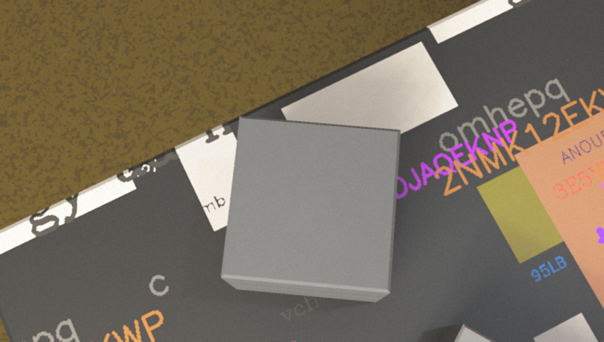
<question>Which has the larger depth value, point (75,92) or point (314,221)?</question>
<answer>Point (75,92)</answer>
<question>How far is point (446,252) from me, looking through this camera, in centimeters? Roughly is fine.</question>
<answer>Roughly 27 centimeters</answer>
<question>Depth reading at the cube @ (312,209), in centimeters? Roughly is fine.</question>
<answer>Roughly 22 centimeters</answer>
